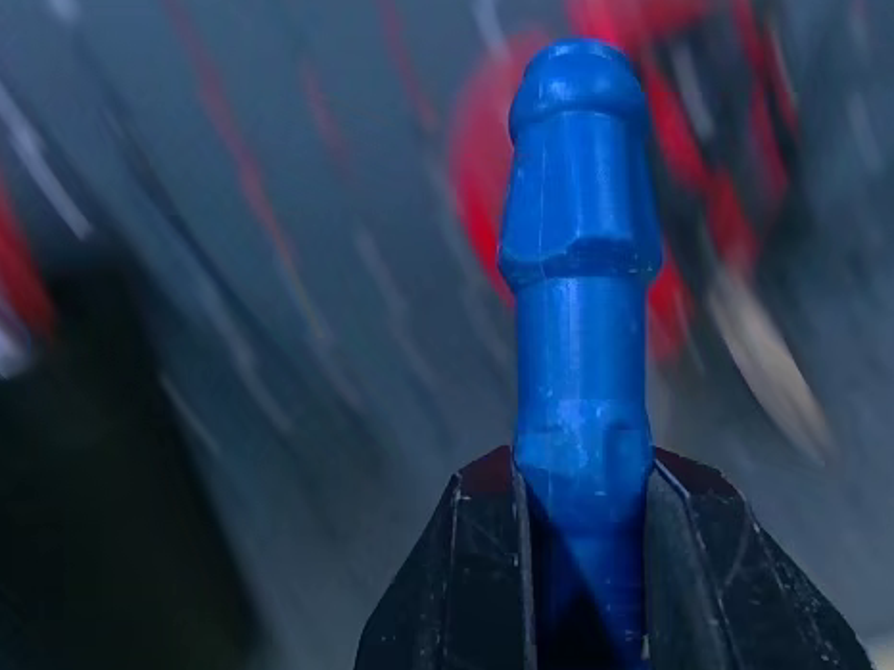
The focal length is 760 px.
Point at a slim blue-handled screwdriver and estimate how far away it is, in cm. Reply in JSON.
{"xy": [580, 335], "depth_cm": 9.5}
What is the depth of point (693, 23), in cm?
19.8
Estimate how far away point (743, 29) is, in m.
0.20
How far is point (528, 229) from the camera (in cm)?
10.0
